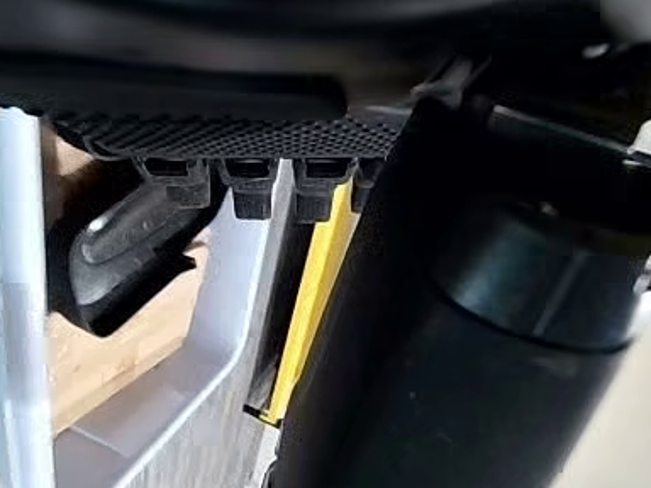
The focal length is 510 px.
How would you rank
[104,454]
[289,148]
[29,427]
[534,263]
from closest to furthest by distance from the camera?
1. [534,263]
2. [289,148]
3. [29,427]
4. [104,454]

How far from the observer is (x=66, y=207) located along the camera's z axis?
435 mm

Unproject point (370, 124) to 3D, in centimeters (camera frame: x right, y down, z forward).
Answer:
(0.7, -2.0, 8.6)

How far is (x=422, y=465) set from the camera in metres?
0.064

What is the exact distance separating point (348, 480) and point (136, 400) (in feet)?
2.170

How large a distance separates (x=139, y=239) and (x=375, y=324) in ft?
1.519

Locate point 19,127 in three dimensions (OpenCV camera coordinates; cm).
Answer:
(-18.3, -6.9, 30.0)

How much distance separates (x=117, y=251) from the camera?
464 mm

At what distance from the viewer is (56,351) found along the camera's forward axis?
512 millimetres

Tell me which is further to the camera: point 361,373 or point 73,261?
point 73,261

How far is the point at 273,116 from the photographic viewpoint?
0.064 metres

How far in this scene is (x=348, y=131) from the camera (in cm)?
9.0

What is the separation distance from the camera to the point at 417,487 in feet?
0.216

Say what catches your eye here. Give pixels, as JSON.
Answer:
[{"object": "box wall", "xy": [21, 383]}]

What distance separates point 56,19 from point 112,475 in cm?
63.2

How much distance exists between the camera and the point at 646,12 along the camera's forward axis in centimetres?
5.1

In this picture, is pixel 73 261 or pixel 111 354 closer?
pixel 73 261

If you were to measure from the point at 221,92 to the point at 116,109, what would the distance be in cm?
1.6
